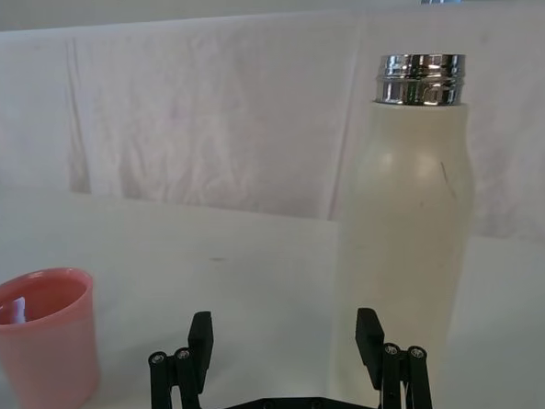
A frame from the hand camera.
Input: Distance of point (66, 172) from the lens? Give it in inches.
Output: Estimated at 30.9 inches.
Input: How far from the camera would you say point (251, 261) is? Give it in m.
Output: About 0.451 meters from the camera.
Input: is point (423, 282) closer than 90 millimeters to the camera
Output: no
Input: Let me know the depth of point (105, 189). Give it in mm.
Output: Depth: 768 millimeters.
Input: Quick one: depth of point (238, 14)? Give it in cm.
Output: Roughly 82.1 centimeters from the viewpoint.
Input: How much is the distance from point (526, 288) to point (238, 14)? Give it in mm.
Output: Roughly 766 millimeters.
